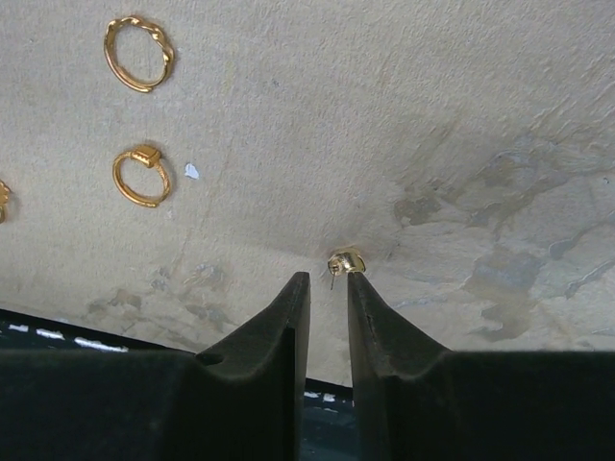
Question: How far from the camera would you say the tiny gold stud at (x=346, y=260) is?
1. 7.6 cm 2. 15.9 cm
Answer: 2. 15.9 cm

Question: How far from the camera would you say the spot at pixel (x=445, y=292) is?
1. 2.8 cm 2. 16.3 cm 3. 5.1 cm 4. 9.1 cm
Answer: 2. 16.3 cm

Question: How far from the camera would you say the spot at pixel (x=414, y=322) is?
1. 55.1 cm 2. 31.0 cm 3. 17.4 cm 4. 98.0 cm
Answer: 3. 17.4 cm

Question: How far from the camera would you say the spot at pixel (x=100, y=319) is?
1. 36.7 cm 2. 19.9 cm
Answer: 2. 19.9 cm

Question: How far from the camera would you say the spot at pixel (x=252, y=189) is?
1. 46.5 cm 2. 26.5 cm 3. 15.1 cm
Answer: 3. 15.1 cm

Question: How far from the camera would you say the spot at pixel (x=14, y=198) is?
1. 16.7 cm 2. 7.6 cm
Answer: 1. 16.7 cm

